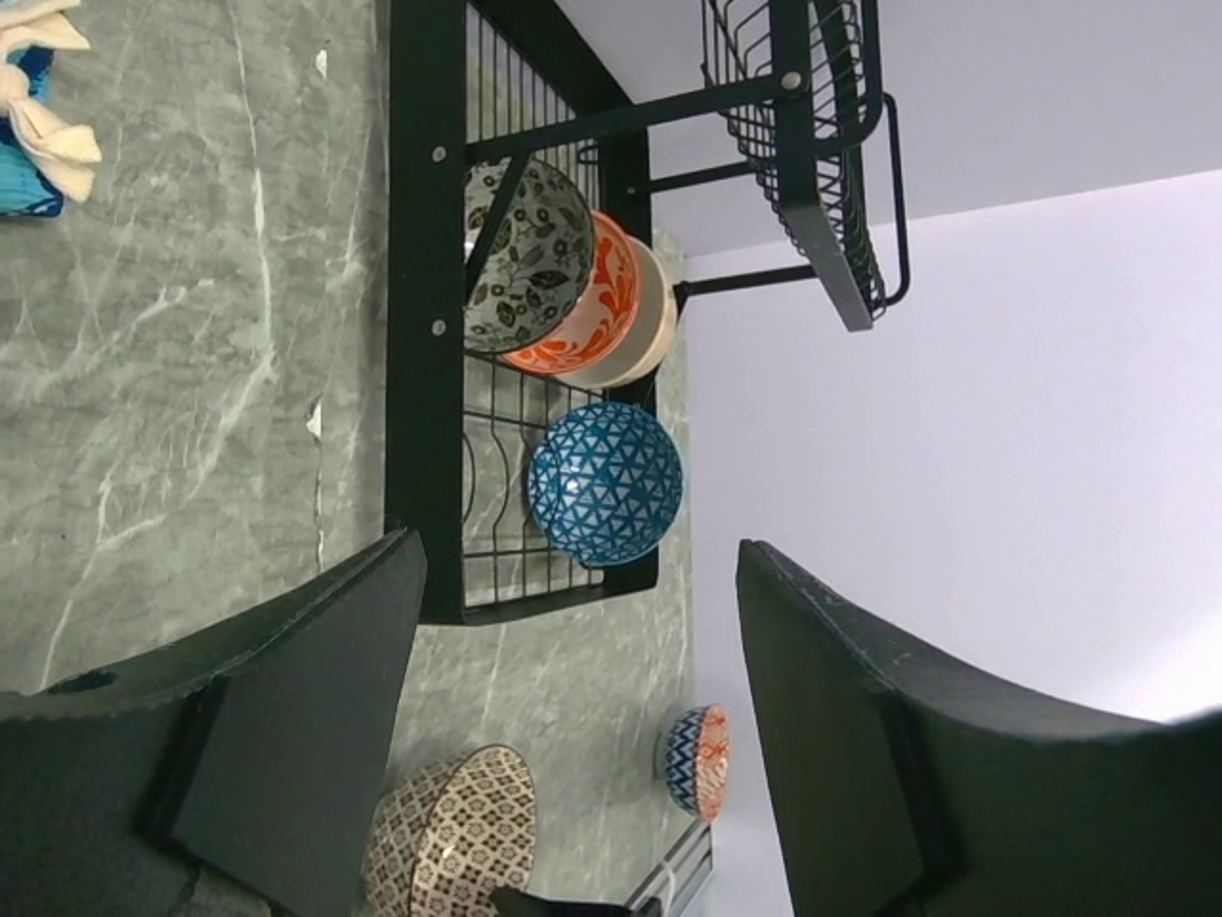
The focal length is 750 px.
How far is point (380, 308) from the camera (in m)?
0.435
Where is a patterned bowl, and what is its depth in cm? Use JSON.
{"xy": [451, 839], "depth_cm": 42.4}
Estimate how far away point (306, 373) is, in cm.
38.2
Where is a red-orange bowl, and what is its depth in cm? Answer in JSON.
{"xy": [596, 325], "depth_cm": 48.8}
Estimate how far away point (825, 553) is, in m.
0.882
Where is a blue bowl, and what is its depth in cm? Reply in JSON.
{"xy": [604, 482], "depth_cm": 55.7}
